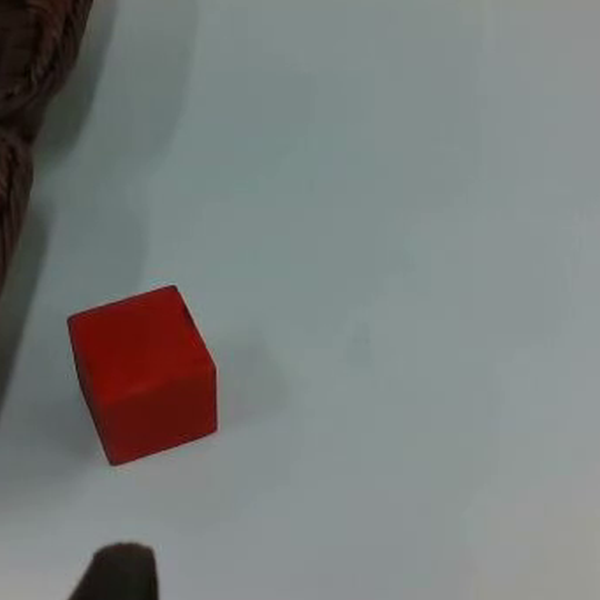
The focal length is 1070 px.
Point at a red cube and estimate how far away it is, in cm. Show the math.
Position in the image: (145, 373)
Endpoints: (123, 300), (171, 447)
Apparent size = √((171 − 123)² + (447 − 300)²) = 155 px
Real size ≈ 6.6 cm
Depth = focal length × real size / apparent size = 1070 × 6.6 / 155 = 45.6 cm
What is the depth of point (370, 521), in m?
0.435
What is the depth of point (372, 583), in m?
0.418
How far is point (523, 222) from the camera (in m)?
0.541
